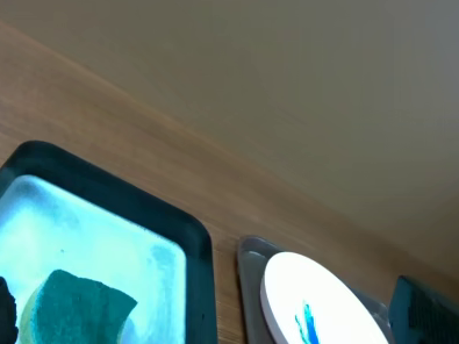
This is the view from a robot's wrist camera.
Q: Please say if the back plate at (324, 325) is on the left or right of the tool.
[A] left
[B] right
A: B
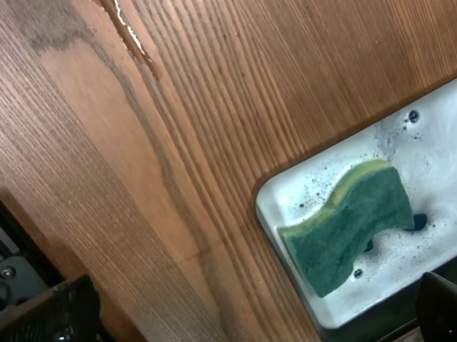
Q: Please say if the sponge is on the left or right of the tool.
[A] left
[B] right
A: B
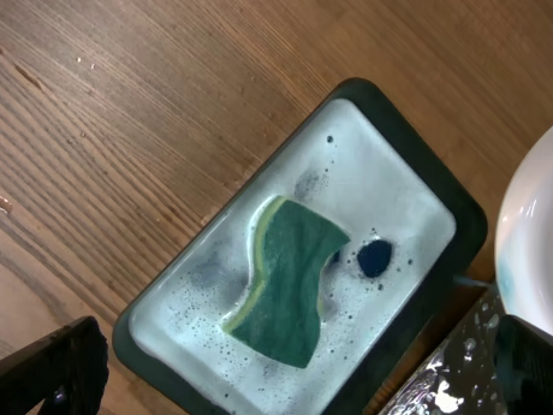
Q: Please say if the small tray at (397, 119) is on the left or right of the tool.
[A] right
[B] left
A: A
